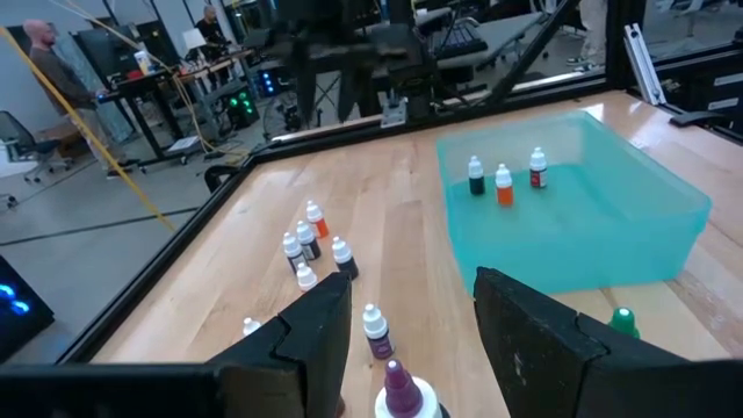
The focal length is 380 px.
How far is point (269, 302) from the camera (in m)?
0.394
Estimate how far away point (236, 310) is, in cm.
39.6
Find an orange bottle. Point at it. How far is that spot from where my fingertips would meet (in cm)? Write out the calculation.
Where the fingertips would meet: pixel (409, 278), depth: about 11.0 cm
Orange bottle: pixel (504, 184), depth: about 42.5 cm
Forward = object depth - fingertip depth = 42.5 - 11.0 = 31.5 cm
Right of the fingertips: about 13.7 cm
Down from the fingertips: about -5.2 cm
Total distance = sqrt(forward^2 + right^2 + down^2) = sqrt(31.5^2 + 13.7^2 + (-5.2)^2) = 34.7 cm
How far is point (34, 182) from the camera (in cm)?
488.9
